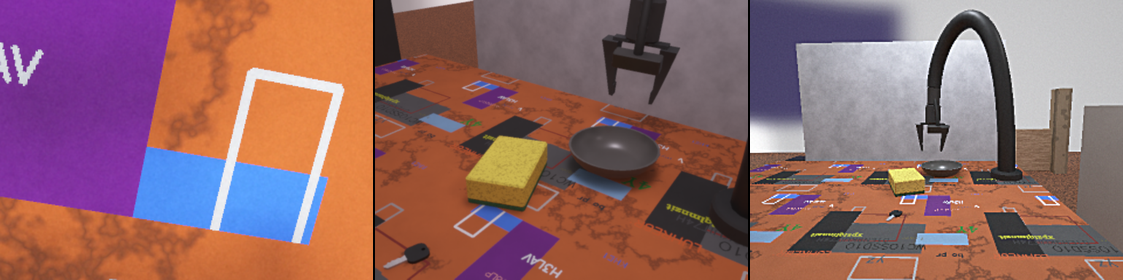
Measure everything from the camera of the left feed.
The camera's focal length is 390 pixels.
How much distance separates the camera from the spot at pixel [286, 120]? Around 12.6 cm.
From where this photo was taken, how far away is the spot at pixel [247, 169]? Around 12.8 cm.
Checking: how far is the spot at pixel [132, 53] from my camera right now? Around 11.3 cm.
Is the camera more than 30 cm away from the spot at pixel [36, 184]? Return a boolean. False
